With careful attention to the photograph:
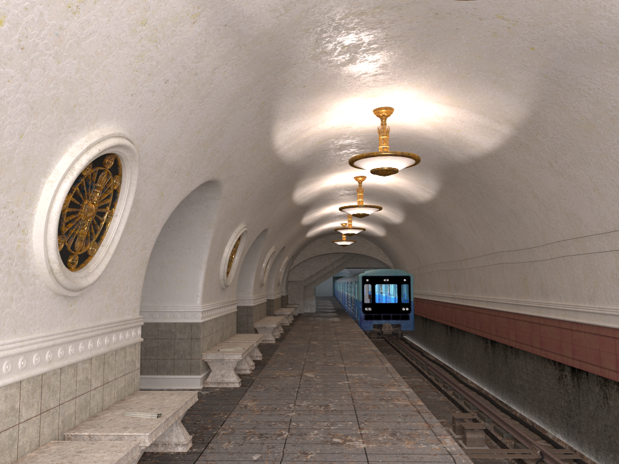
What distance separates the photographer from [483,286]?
12.4 metres

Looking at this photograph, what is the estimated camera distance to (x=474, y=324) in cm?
1325

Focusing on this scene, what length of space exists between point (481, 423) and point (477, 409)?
94 centimetres

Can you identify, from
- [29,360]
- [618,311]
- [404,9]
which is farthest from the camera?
[618,311]

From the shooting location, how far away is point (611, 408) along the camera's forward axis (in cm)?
717

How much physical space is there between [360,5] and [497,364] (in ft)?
31.0

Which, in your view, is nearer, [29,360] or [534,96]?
[29,360]

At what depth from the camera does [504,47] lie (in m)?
5.31

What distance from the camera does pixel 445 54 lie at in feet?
18.8

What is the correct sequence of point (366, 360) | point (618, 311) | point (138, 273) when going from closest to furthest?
1. point (138, 273)
2. point (618, 311)
3. point (366, 360)

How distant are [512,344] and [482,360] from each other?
2582 mm

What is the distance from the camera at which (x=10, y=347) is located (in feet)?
10.3

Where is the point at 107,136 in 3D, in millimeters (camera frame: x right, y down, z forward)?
(-1349, -635, 3577)

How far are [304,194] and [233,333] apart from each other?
3732 mm

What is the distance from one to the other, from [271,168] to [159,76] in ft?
15.5

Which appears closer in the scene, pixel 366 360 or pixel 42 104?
pixel 42 104

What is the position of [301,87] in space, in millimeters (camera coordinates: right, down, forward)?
(-85, -1631, 6041)

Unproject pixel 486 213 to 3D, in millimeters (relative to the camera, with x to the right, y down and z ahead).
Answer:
(3432, -358, 10404)

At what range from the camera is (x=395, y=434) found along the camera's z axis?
5.53 meters

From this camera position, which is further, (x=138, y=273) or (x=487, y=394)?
(x=487, y=394)

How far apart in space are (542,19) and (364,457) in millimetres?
4166

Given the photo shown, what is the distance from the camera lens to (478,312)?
12937 mm

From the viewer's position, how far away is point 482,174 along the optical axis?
358 inches
